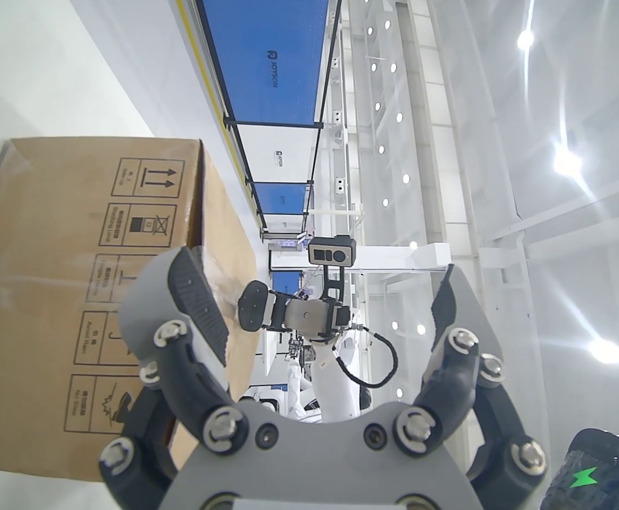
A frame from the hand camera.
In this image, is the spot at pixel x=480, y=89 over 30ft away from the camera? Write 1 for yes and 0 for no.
0
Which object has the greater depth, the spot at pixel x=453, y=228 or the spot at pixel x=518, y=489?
the spot at pixel x=453, y=228
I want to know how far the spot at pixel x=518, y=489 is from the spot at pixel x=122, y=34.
6.1ft
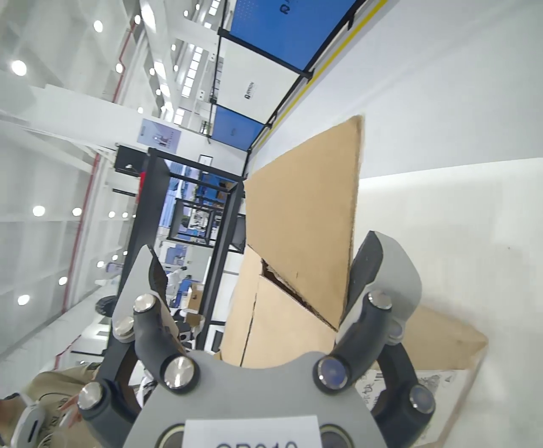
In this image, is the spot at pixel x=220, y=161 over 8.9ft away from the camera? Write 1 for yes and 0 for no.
1
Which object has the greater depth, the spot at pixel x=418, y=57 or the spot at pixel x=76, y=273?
the spot at pixel x=76, y=273
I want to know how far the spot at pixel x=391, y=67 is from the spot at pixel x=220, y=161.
9.5ft
